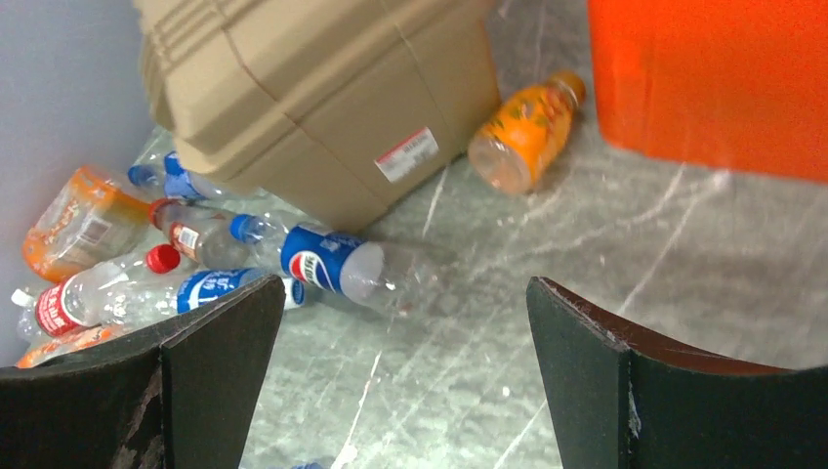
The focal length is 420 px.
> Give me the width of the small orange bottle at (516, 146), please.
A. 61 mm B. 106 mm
A.
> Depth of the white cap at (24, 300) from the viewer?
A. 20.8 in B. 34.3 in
A.
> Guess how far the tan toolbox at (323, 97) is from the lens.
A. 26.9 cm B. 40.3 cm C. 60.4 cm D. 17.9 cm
A.
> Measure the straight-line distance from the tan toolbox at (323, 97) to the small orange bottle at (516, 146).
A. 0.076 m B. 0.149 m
B.
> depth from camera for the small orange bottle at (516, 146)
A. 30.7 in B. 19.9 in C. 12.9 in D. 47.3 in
C.
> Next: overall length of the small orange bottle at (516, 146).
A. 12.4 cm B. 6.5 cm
A.
